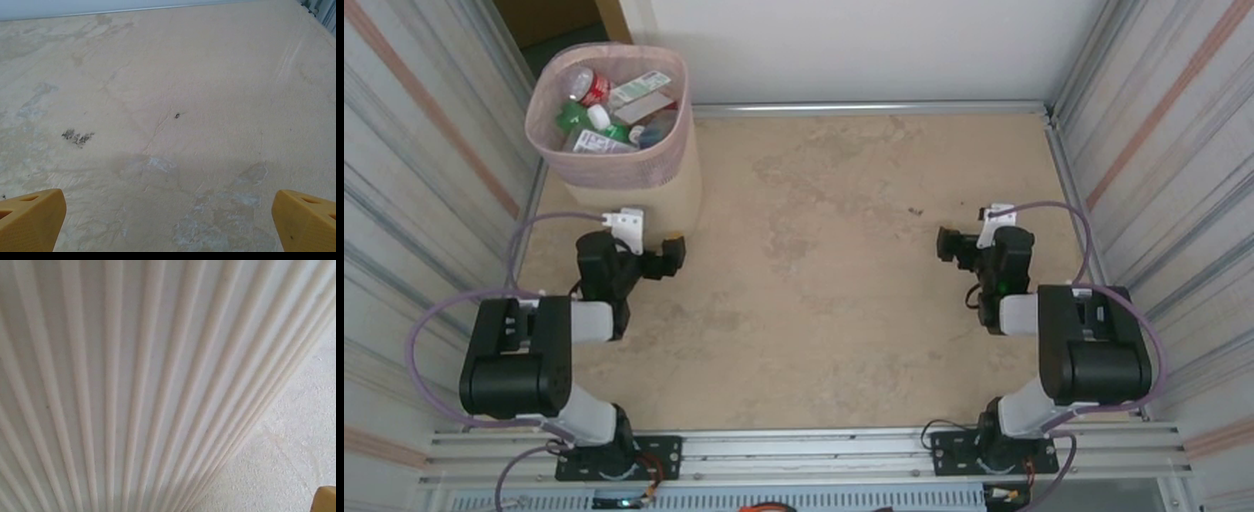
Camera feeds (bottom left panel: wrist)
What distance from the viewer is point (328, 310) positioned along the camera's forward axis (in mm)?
78

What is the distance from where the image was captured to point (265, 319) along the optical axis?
2.79 inches

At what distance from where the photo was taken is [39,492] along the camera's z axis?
0.332 ft

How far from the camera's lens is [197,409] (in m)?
0.089

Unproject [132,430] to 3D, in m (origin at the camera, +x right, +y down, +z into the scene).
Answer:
(-0.009, 0.011, 0.088)

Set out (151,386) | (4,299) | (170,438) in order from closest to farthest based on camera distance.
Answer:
(4,299) < (151,386) < (170,438)

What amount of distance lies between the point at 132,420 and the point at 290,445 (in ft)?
0.457

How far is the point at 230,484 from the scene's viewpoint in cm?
17.9

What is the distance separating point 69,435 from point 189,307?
0.043 meters

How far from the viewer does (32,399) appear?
6.9 centimetres

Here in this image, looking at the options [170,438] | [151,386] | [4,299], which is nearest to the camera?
[4,299]

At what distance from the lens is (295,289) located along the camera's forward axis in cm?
6.7

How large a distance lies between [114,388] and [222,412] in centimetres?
3.5

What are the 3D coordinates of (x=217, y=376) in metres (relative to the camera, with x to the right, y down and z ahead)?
(0.011, -0.002, 0.081)

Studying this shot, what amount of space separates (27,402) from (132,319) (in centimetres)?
2.9

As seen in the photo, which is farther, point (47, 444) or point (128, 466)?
point (128, 466)

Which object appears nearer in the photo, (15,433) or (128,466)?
(15,433)

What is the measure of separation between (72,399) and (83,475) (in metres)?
0.036

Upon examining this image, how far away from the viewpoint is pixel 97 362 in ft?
0.216

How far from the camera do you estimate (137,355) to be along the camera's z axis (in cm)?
6.8

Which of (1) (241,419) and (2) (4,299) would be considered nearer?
(2) (4,299)

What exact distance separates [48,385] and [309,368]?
0.209m

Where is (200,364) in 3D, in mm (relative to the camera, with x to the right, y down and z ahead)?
(7, -5, 76)
